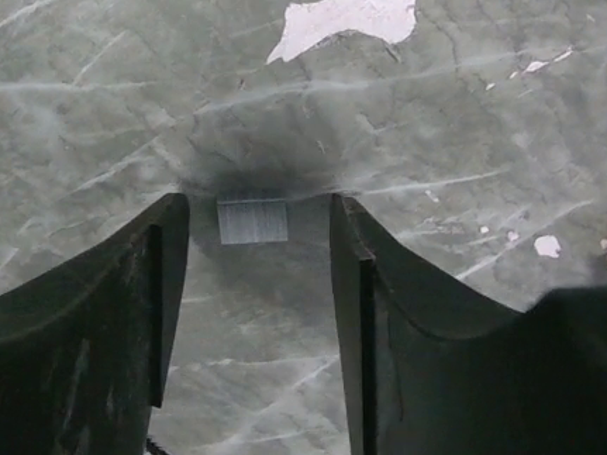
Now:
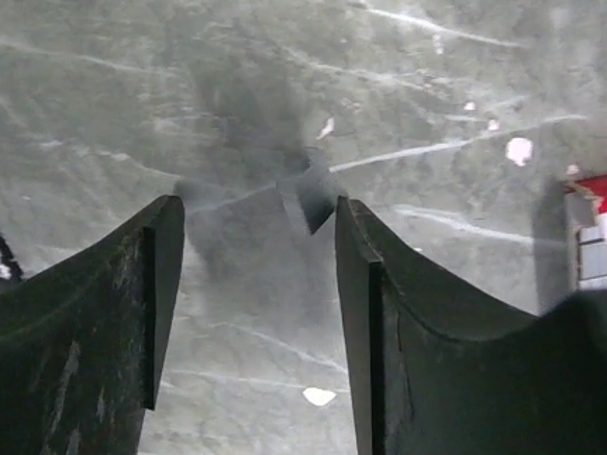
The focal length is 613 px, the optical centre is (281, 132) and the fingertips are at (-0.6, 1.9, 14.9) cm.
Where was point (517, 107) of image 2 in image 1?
[526, 216]
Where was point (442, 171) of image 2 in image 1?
[489, 284]
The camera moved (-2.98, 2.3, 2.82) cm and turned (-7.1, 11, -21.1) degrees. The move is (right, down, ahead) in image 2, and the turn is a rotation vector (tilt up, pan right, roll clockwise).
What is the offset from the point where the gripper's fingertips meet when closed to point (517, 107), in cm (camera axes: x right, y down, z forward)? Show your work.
In image 1: (526, 216)
Lens distortion: small
Without the rotation = (526, 216) rotated by (7.1, -11, 21.1) degrees = (368, 195)
Parallax in x = 368 - 517 = -149 px
Pixels from centre = 368 - 281 = 87 px
Depth = (focal length * move right - pixels from centre * move ahead) / parallax = (613 * (-2.98) - 87 * 2.82) / (-149) = (-1826.74 - 245.34) / (-149) = -2072.08 / (-149) = 13.9 cm
Right of the camera = (x - centre x) * depth / focal length = (517 - 281) * 13.9 / 613 = 5.4 cm
Down from the camera = (y - centre y) * depth / focal length = (107 - 132) * 13.9 / 613 = -0.6 cm
Offset = (right, down, depth) - fingertips = (5.4, -0.6, 13.9) - (-0.6, 1.9, 14.9) = (6.0, -2.5, -1.0) cm
Between the fingers? no
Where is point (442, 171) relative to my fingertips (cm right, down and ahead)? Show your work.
In image 1: (489, 284)
Lens distortion: small
Without the rotation = (489, 284) rotated by (7.1, -11, 21.1) degrees = (313, 242)
Parallax in x = 313 - 442 = -129 px
Pixels from centre = 313 - 281 = 32 px
Depth = (focal length * move right - pixels from centre * move ahead) / parallax = (613 * (-2.98) - 32 * 2.82) / (-129) = (-1826.74 - 90.24) / (-129) = -1916.98 / (-129) = 14.9 cm
Right of the camera = (x - centre x) * depth / focal length = (442 - 281) * 14.9 / 613 = 3.9 cm
Down from the camera = (y - centre y) * depth / focal length = (171 - 132) * 14.9 / 613 = 0.9 cm
Offset = (right, down, depth) - fingertips = (3.9, 0.9, 14.9) - (-0.6, 1.9, 14.9) = (4.5, -1.0, 0.0) cm
Between the fingers? maybe
